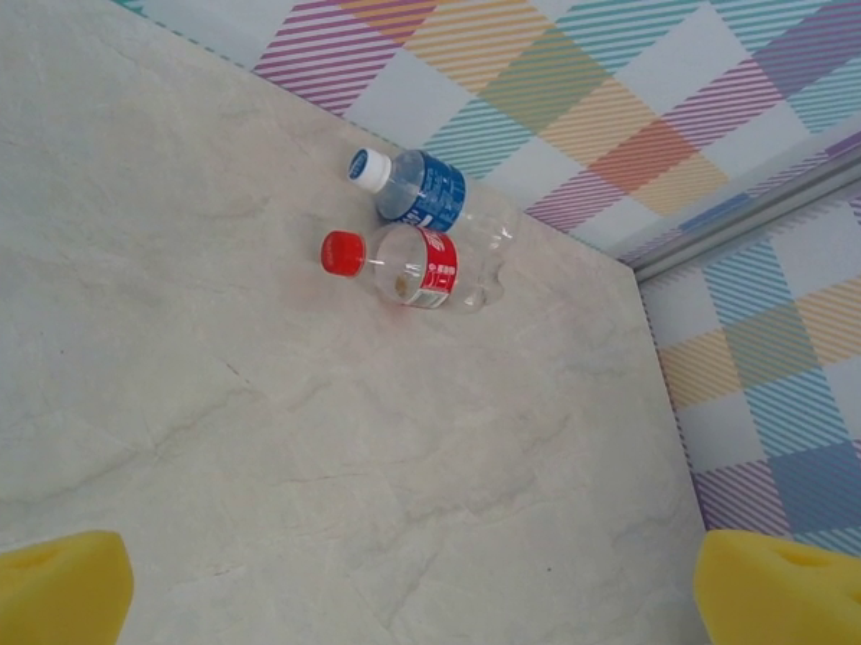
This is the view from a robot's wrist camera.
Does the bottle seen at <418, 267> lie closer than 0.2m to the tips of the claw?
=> Nope.
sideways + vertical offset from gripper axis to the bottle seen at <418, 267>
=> 0.007m right and 0.054m down.
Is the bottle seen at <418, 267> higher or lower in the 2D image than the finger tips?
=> Higher.
